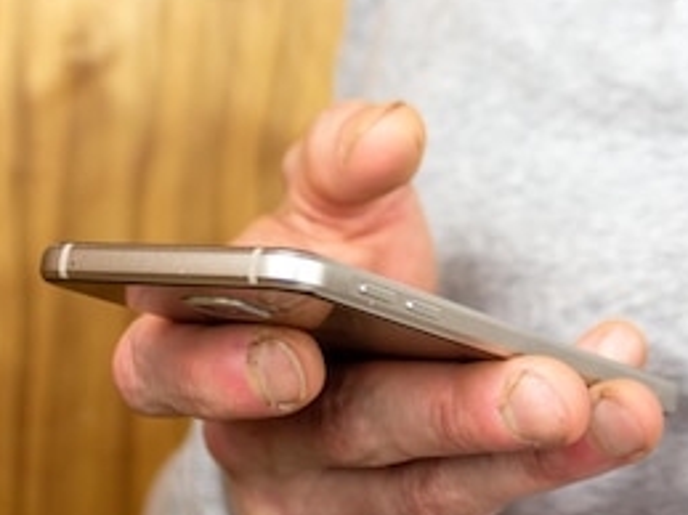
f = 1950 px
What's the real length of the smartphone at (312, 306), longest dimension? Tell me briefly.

140 millimeters or so.

